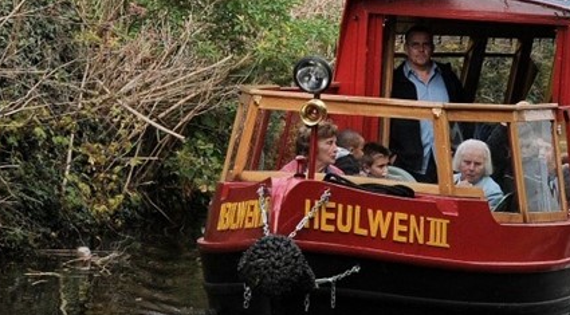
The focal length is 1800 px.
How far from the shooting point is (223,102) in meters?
16.9

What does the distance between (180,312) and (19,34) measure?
3.39 meters

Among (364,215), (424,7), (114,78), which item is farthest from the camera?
(114,78)

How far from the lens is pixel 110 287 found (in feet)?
44.5

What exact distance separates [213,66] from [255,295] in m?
5.12

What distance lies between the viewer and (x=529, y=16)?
12730 millimetres

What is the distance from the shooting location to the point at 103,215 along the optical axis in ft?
51.2

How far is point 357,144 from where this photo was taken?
1201cm

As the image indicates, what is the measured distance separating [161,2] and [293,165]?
5.43 metres

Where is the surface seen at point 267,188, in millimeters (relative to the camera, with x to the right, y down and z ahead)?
(-106, 187, 10931)

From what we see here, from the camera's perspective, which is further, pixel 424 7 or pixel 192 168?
pixel 192 168

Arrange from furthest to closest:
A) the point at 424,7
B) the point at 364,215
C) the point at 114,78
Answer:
the point at 114,78
the point at 424,7
the point at 364,215

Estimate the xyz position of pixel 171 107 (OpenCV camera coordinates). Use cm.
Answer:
(-101, -44, 1603)

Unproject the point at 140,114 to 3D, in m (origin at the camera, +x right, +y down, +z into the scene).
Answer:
(-1.25, -0.37, 15.65)

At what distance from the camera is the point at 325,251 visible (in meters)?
10.8

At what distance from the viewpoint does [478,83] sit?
14159 millimetres

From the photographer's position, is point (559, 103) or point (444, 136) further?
point (559, 103)

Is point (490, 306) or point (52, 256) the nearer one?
point (490, 306)

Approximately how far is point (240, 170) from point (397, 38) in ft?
7.93

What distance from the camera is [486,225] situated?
11.2 m

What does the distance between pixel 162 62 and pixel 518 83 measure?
3.53 meters

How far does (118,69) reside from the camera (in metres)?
15.8

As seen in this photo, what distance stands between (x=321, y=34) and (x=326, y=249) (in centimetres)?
717
